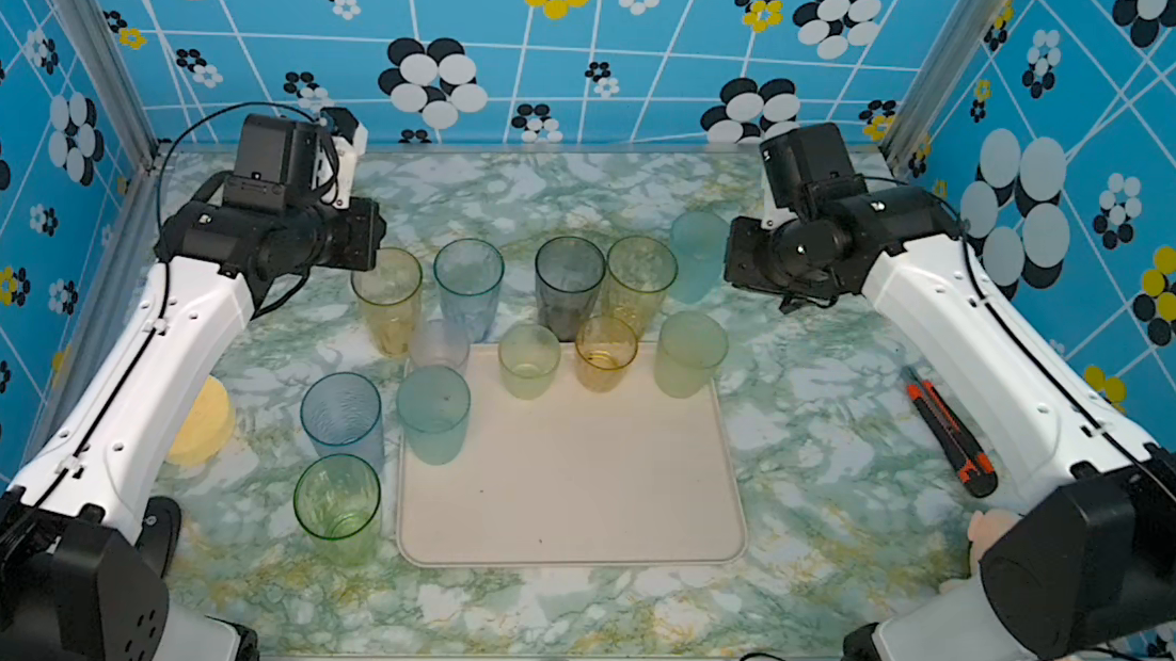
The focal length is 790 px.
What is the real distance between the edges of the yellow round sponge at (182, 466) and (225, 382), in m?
0.103
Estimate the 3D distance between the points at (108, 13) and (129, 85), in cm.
12.4
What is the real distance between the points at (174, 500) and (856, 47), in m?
1.077
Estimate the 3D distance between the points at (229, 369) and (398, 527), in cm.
30.1
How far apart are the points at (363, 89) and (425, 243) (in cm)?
26.4
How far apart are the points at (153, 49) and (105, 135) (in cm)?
15.2
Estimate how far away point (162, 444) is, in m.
0.481
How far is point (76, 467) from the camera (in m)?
0.435
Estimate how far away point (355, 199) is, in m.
0.720
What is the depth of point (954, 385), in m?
0.517
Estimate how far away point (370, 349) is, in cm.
99.8
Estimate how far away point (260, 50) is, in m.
1.143
